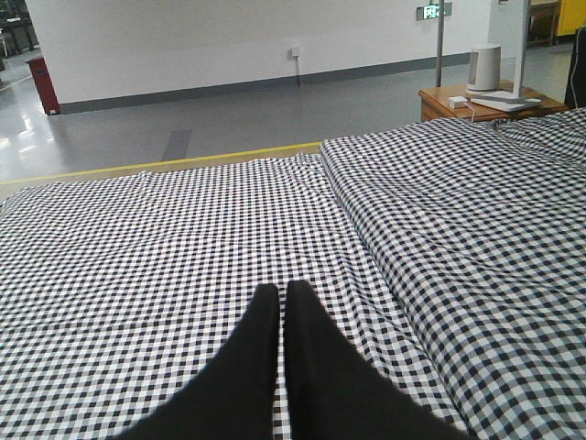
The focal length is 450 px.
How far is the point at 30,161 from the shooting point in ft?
11.104

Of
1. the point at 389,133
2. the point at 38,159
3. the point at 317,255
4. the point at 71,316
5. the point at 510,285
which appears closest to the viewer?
the point at 510,285

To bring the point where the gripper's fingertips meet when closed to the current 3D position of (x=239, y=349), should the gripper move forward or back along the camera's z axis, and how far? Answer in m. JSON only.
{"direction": "back", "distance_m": 0.036}

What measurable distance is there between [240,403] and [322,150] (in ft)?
4.356

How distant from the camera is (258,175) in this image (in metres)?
1.368

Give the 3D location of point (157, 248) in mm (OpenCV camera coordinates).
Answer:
(-285, 109, 1034)

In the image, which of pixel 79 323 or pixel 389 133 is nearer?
pixel 79 323

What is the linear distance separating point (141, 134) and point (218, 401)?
383.1 centimetres

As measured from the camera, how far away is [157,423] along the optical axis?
62 mm

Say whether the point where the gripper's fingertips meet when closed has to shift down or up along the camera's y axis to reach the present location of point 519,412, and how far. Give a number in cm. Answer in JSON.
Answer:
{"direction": "down", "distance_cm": 20.0}

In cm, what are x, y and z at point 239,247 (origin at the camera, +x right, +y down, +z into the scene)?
(-9.5, 10.4, 100.3)

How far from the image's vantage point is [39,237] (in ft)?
3.785

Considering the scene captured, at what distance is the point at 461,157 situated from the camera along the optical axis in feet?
3.669

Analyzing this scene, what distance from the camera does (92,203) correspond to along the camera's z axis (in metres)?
1.309

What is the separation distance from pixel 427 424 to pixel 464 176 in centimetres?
105.0

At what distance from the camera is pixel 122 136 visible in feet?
12.117

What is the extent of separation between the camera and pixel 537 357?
549 millimetres

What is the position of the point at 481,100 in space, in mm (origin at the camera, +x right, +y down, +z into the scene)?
(763, -386, 1757)

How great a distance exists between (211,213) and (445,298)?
26.09 inches

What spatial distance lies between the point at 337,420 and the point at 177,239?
1.032m

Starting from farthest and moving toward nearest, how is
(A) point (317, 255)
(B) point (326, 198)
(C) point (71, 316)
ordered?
(B) point (326, 198)
(A) point (317, 255)
(C) point (71, 316)

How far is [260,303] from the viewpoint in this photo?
4.19 inches

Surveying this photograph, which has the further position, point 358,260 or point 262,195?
point 262,195

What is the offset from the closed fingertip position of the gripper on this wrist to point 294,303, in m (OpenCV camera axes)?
(0.002, -0.007, -0.018)

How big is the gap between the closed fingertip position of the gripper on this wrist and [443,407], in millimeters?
566

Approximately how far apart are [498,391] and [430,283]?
0.669 ft

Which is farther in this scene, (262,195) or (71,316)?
(262,195)
